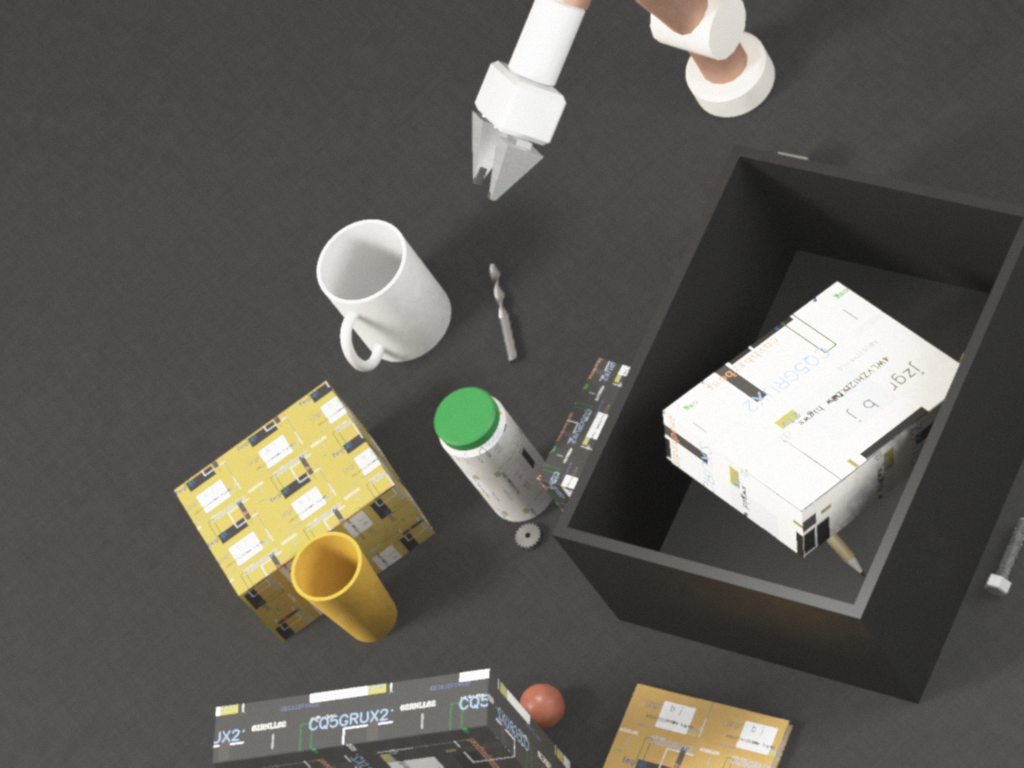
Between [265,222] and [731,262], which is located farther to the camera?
[265,222]

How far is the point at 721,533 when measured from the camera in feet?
12.465

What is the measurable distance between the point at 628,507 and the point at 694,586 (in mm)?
150

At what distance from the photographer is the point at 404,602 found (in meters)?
3.891

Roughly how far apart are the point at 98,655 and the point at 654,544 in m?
0.556

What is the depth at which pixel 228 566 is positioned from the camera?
151.87 inches

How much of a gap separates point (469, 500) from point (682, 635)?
27.2 cm

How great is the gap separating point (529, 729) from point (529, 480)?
0.903 ft

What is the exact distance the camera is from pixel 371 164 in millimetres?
4151

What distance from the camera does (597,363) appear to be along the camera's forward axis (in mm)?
3839

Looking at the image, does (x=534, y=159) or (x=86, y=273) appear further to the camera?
(x=86, y=273)

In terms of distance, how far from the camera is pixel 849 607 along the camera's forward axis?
11.550ft

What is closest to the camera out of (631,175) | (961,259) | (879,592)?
(879,592)

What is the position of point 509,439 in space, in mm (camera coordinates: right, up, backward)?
(-2, -49, -3791)

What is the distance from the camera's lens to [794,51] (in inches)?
158.67

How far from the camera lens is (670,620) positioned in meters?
3.735

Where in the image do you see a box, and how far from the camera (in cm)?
[300,502], 386.2 cm

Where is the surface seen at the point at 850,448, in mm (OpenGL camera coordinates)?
(286, -54, -3610)

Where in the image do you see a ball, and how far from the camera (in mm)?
(543, 704), 3741 mm
